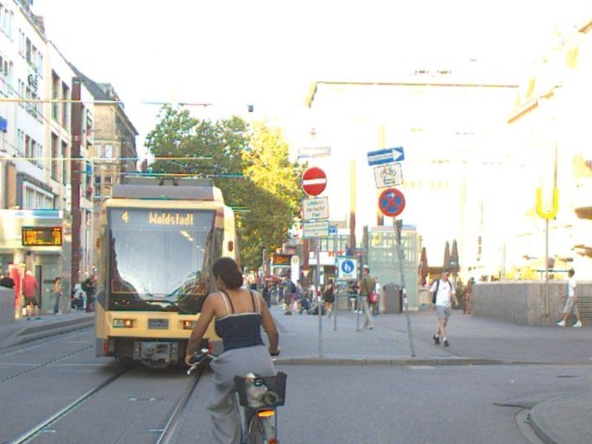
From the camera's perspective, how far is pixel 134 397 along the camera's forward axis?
63.3 ft

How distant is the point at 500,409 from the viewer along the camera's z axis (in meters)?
17.6

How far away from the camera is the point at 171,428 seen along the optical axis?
50.0ft

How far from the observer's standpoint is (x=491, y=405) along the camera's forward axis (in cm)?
1810

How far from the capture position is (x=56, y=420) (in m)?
15.7

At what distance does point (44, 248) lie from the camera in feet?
184

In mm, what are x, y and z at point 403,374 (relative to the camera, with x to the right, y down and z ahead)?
(1912, 2591, 24095)

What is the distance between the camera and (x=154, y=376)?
2420cm

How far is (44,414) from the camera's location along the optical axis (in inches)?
655

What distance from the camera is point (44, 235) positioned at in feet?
184
